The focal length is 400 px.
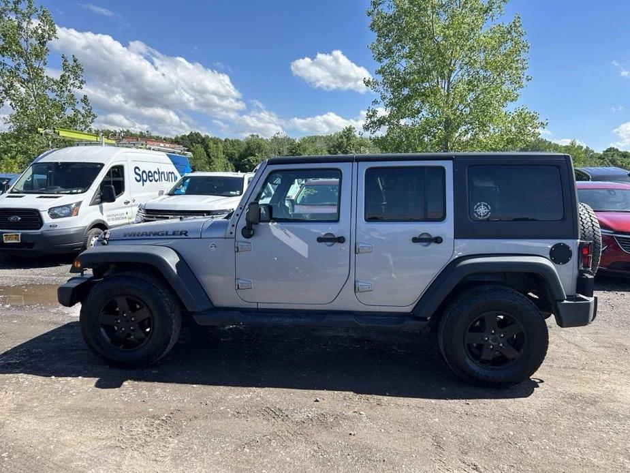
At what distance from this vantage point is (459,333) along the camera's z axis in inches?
131

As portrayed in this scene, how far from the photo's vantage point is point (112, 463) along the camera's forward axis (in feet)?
8.09

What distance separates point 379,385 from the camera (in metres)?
3.47

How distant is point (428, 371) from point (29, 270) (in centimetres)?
758

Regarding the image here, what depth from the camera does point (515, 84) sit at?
1712 centimetres

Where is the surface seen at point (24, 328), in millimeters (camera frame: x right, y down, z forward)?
(-3380, 1075, 4688)

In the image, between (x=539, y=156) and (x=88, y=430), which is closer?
(x=88, y=430)

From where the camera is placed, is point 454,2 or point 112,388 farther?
point 454,2

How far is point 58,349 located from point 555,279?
470 centimetres

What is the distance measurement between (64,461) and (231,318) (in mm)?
1543

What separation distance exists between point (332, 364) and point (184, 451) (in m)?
1.61

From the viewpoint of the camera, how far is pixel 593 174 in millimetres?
11383

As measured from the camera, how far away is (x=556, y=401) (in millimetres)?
3227

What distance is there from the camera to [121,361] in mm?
3641

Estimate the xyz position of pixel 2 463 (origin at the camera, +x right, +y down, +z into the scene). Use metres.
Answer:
(-1.90, 1.38, 2.45)

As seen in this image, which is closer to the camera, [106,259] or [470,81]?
[106,259]

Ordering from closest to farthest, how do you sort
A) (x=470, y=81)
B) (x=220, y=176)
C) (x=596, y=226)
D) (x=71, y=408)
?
(x=71, y=408)
(x=596, y=226)
(x=220, y=176)
(x=470, y=81)

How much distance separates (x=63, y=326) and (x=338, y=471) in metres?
3.95

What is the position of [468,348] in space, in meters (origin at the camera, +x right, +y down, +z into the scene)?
(1.30, 0.95, 3.42)

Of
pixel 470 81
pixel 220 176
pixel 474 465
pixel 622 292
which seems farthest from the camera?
pixel 470 81

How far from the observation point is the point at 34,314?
17.0 feet

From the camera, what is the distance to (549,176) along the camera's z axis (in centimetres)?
336

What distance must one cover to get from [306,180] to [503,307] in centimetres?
199
